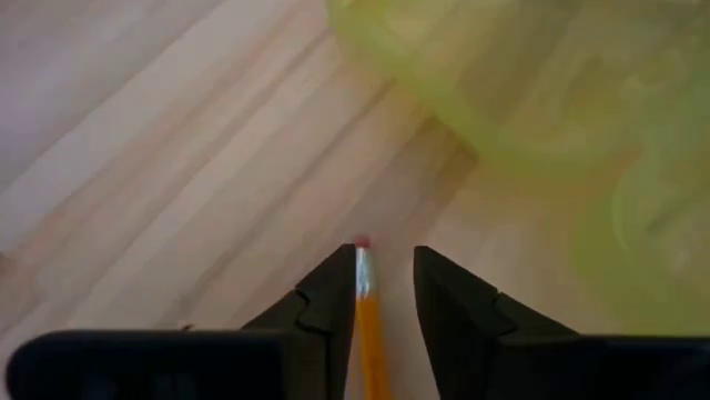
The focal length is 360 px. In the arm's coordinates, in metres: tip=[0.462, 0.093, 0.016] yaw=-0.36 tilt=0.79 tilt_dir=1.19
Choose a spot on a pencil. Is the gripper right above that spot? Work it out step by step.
Pencil: pixel (369, 322)
Spot straight below the gripper: (384, 283)
Error right in the picture ≈ -0.005 m
Error up in the picture ≈ -0.014 m
Picture right, in the arm's axes = (cos(yaw), sin(yaw)) = (cos(-0.36), sin(-0.36)) = (0.936, -0.352)
Picture up, in the arm's axes = (-sin(yaw), cos(yaw)) = (0.352, 0.936)
Move = error right × picture right + error up × picture up = -0.005 × (0.936, -0.352) + (-0.014) × (0.352, 0.936) = (-0.010, -0.011) m
New position = tip + move = (0.462, 0.093) + (-0.010, -0.011) = (0.452, 0.082) m
Length of the move = √((-0.010)² + (-0.011)²) = 0.015 m
Lined up (within 0.02 m)? 0.015 < 0.02, so yes
